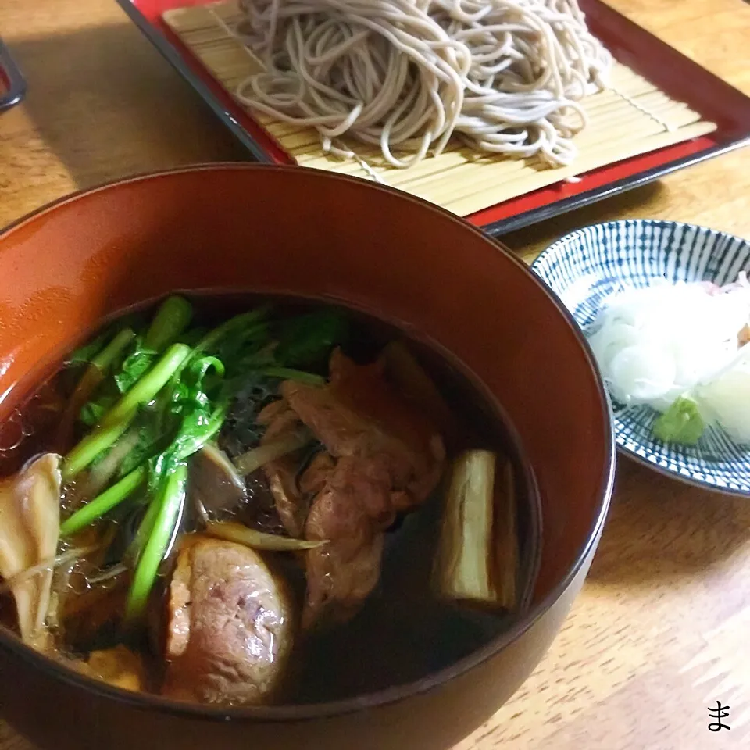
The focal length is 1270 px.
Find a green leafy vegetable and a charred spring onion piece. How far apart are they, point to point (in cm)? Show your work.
Green leafy vegetable: pixel (178, 413), depth ≈ 25.6 cm
Charred spring onion piece: pixel (479, 534), depth ≈ 24.0 cm
Offset across the image ≈ 6.4 cm
Depth offset = 25.6 − 24.0 = 1.6 cm
Total distance = √(offset across the image² + depth offset²) = √(6.4² + 1.6²) = 6.6 cm
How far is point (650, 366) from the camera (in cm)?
28.7
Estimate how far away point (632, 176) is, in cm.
34.0
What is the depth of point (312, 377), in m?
0.27
